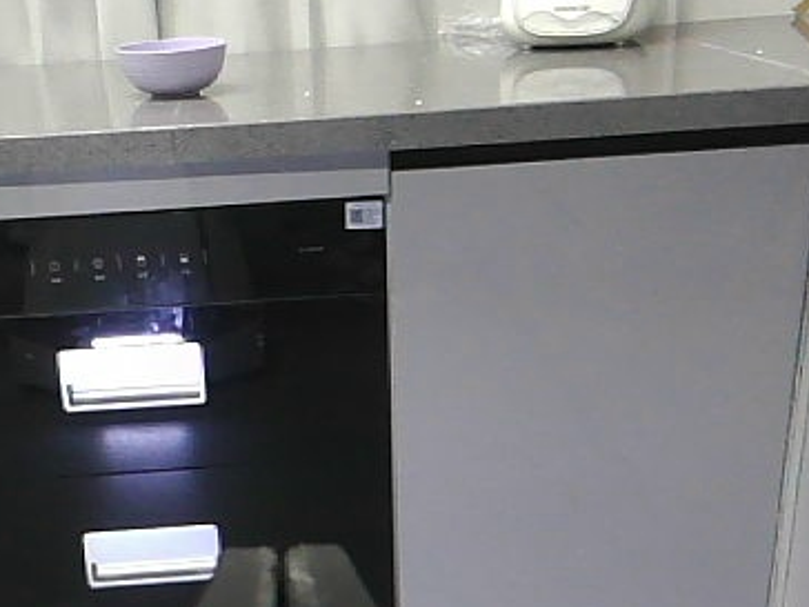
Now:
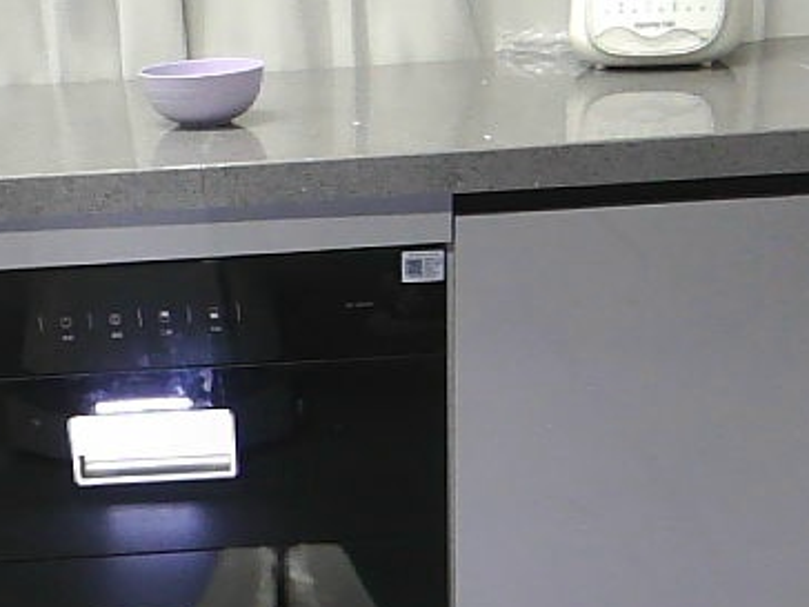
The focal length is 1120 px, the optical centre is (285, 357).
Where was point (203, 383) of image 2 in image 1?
[175, 320]
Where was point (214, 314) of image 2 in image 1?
[184, 259]
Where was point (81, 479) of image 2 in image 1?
[69, 406]
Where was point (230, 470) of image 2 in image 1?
[199, 397]
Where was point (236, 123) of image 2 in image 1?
[202, 94]
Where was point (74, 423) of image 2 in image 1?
[62, 356]
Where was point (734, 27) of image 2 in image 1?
[644, 11]
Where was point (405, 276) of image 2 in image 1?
[349, 224]
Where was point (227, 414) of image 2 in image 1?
[197, 347]
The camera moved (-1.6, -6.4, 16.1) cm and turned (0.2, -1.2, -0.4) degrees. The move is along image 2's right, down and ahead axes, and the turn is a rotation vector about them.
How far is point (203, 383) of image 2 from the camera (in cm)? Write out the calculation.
Same point in image 1: (175, 320)
Lens distortion: small
With the camera's turn undone = (175, 320) rotated by (-0.2, 1.2, 0.4) degrees = (199, 323)
Shift in y = 323 - 383 = -60 px
Pixels from centre = 323 - 357 = -34 px
Depth = (focal length * move down - pixels from centre * move ahead) / shift = (1120 * (-6.4) - (-34) * 16.1) / (-60) = (-7168 - (-547.4)) / (-60) = -6620.6 / (-60) = 110.3 cm
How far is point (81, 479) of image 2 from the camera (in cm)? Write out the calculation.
Same point in image 1: (69, 406)
Lens distortion: small
With the camera's turn undone = (69, 406) rotated by (-0.2, 1.2, 0.4) degrees = (93, 408)
Shift in y = 408 - 479 = -71 px
Pixels from centre = 408 - 357 = 51 px
Depth = (focal length * move down - pixels from centre * move ahead) / shift = (1120 * (-6.4) - 51 * 16.1) / (-71) = (-7168 - 821.1) / (-71) = -7989.1 / (-71) = 112.5 cm
